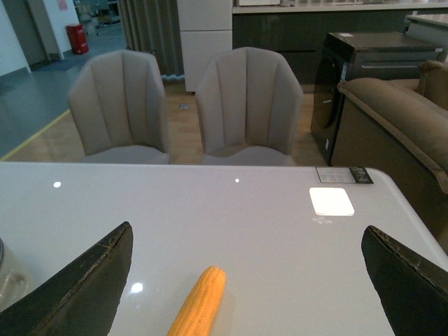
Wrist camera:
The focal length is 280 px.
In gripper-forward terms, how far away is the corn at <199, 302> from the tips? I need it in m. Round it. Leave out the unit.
0.17
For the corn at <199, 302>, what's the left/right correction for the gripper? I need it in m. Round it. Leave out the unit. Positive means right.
-0.04
